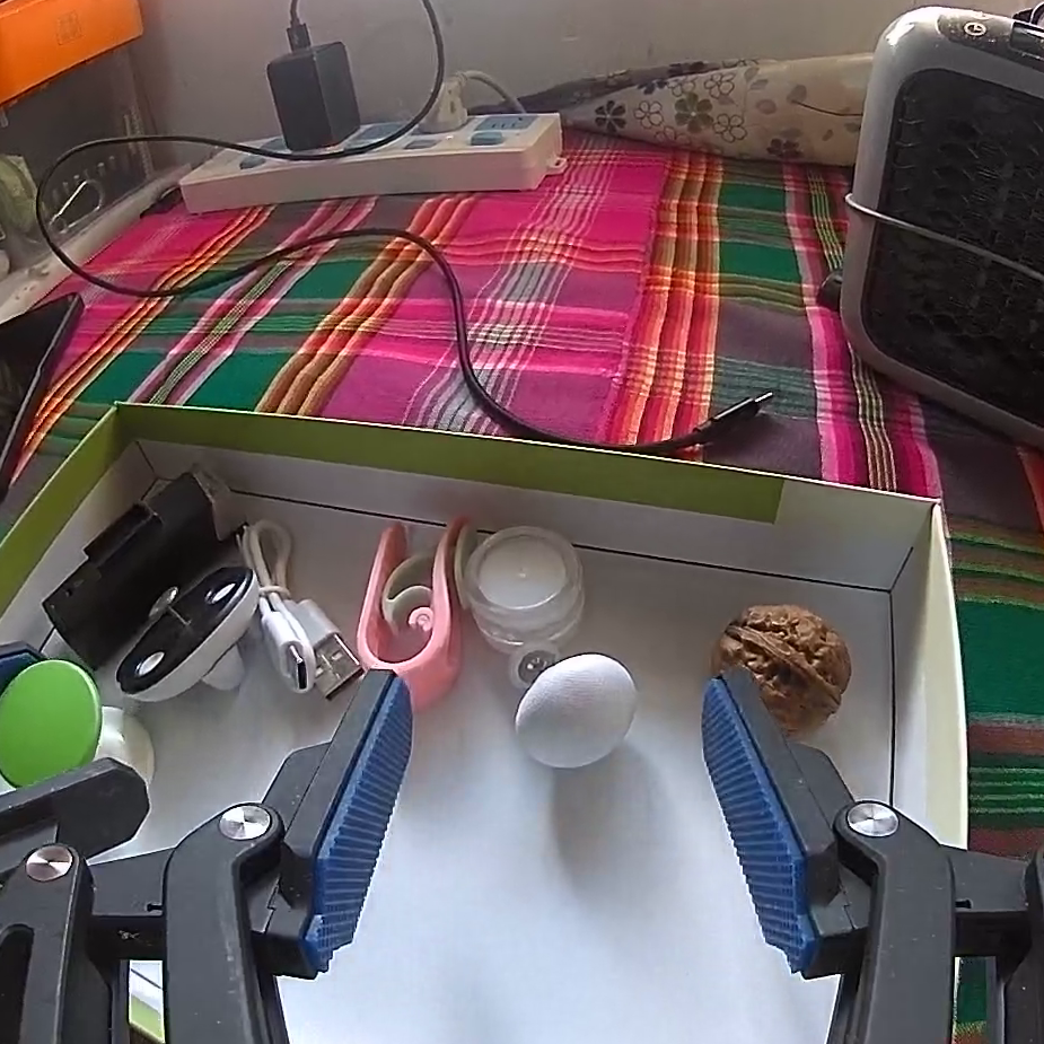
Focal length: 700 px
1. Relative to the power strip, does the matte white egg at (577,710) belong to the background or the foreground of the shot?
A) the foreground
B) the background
A) the foreground
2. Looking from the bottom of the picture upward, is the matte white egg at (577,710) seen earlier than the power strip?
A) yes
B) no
A) yes
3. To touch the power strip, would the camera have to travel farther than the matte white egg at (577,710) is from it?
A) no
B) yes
B) yes
